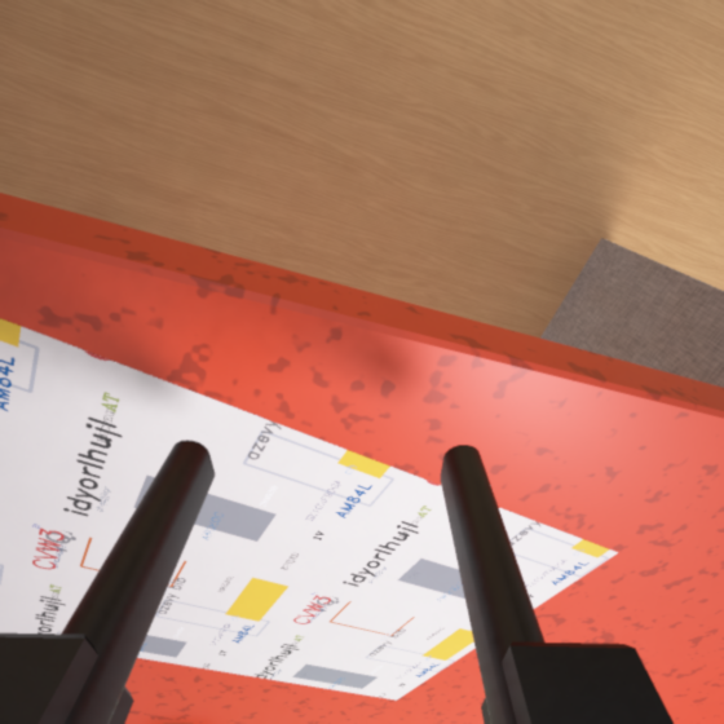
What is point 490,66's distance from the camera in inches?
24.67

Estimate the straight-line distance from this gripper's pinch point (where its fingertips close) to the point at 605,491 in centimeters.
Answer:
13.2

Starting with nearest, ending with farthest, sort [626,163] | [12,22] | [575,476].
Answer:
[575,476] < [12,22] < [626,163]

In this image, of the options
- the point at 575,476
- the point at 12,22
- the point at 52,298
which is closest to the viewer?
the point at 52,298

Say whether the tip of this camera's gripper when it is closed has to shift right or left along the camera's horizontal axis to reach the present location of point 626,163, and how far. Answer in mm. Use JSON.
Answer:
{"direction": "right", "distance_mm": 504}

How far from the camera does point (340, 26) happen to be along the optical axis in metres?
0.592

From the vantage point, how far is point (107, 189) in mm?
697

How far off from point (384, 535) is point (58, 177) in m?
0.854

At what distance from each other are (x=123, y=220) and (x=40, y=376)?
74.8 cm

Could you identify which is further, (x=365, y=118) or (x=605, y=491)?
(x=365, y=118)

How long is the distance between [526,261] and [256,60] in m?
0.614

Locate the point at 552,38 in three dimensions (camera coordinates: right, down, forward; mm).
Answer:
(305, -518, 611)

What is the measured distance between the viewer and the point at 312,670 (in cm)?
25.2

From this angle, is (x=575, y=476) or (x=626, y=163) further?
(x=626, y=163)

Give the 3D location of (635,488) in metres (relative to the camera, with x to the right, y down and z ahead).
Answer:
(0.120, 0.056, 0.168)

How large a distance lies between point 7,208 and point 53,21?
0.748m

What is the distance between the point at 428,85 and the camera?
637 mm

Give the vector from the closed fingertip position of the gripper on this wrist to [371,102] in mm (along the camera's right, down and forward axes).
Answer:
(27, -469, 531)

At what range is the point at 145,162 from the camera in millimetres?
677

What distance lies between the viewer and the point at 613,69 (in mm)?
636

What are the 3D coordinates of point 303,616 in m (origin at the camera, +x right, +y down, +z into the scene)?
(-0.033, 0.142, 0.214)

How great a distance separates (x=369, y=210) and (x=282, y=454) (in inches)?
26.60

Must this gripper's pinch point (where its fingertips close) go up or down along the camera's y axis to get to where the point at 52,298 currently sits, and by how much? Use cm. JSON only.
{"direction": "up", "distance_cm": 4.9}

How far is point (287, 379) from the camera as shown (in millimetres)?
129

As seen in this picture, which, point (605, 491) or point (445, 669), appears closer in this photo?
point (605, 491)

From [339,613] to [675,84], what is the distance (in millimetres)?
932

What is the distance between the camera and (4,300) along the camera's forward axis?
11.0cm
